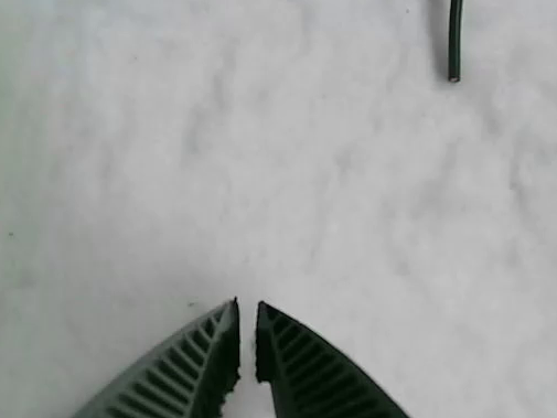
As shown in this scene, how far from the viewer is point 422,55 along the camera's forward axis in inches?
5.71

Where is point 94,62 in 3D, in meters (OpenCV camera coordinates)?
(-0.054, -0.043, 0.147)

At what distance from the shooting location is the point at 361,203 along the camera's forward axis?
0.138m

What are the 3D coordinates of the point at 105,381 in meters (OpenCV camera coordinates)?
(-0.046, 0.046, 0.131)

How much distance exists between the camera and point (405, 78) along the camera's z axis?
0.144m

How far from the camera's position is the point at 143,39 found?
14.8cm

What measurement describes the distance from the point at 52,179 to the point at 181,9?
0.204 ft

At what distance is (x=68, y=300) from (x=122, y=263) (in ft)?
0.058

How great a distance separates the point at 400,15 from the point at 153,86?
2.92 inches

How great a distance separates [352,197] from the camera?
13.9 centimetres

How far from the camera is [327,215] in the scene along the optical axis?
0.452 feet

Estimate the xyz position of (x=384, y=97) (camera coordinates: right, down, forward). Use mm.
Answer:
(30, -32, 143)

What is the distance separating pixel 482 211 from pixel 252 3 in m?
0.089

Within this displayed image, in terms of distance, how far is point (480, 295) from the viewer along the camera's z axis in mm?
134

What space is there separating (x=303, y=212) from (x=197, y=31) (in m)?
0.062

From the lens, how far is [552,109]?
0.465 ft

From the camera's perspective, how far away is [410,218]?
137 millimetres
